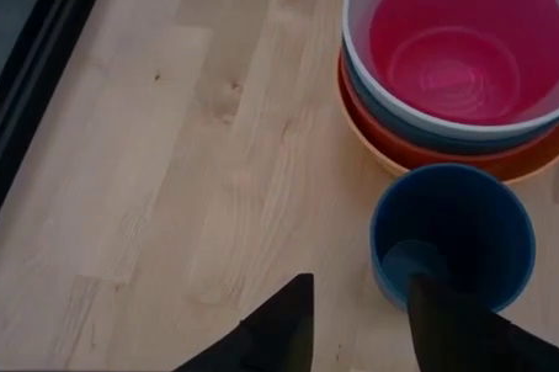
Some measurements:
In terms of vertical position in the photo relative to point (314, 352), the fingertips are further up.
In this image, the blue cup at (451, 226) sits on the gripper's right.
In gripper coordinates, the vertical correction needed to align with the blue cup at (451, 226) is 0.029 metres down.
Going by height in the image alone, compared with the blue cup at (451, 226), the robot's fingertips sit lower.
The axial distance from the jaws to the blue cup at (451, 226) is 0.134 metres.
